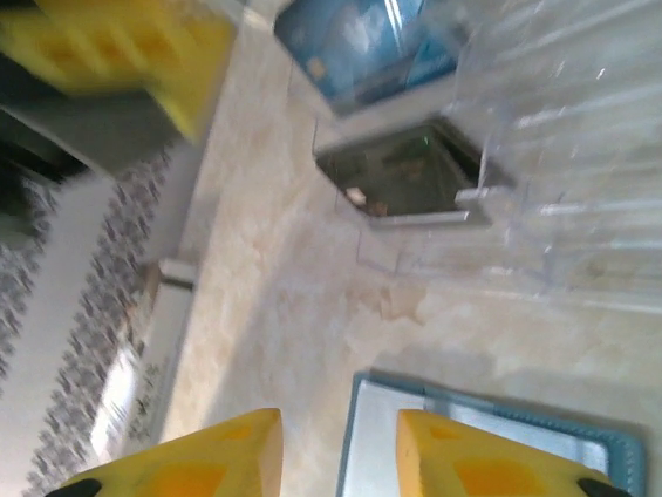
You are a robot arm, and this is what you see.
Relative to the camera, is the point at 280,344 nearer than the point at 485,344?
No
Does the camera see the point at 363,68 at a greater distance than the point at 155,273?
No
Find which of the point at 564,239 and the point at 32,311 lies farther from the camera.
My answer is the point at 32,311.
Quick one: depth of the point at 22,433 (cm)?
It's about 64.9 centimetres away.
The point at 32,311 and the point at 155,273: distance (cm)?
Roughly 20.5 centimetres.
